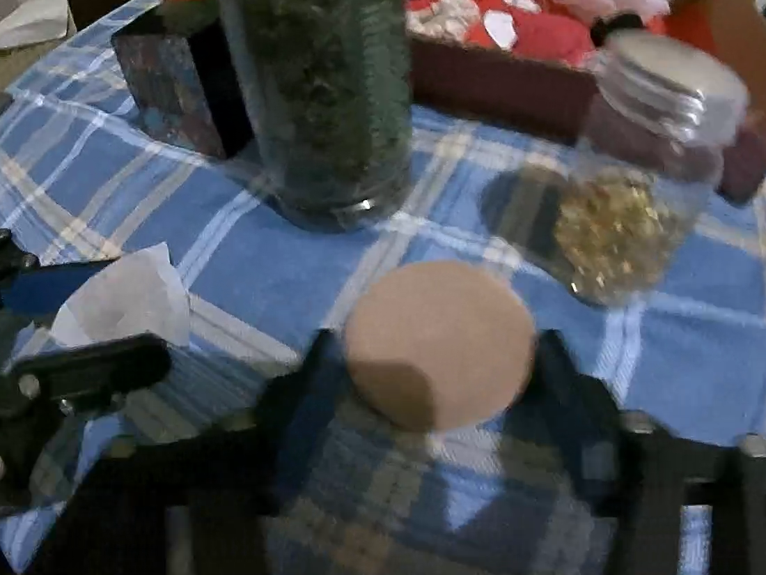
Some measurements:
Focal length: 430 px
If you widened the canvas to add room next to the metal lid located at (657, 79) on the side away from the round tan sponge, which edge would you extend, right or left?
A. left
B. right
B
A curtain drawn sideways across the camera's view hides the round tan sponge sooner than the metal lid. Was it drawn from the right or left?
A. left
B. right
A
